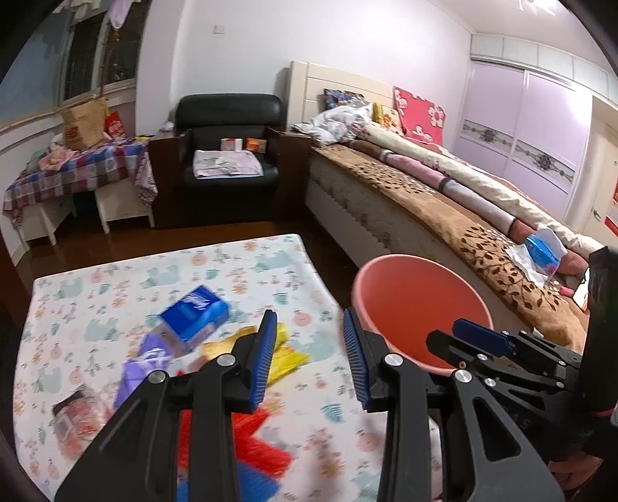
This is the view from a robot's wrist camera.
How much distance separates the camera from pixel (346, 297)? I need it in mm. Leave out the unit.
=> 1024
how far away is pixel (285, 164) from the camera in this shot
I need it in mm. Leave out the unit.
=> 1249
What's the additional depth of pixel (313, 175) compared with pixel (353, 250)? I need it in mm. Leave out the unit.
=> 279
